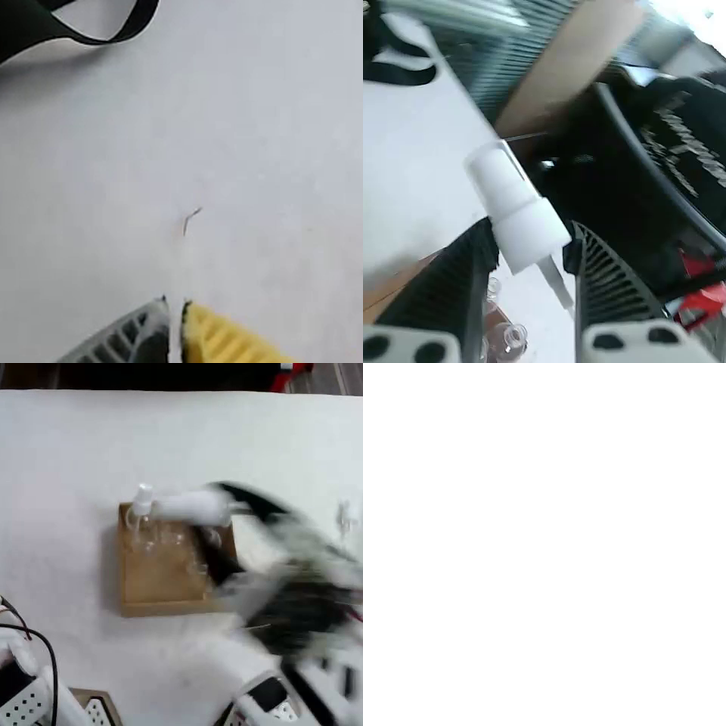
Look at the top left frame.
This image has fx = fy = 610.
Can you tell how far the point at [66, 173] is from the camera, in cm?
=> About 26.3 cm
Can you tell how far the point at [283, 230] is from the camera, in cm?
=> About 24.4 cm
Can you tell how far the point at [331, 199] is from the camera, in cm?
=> About 25.2 cm
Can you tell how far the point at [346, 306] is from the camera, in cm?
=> About 22.3 cm
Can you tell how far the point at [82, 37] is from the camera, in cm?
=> About 28.8 cm
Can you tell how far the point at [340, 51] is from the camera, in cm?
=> About 30.8 cm
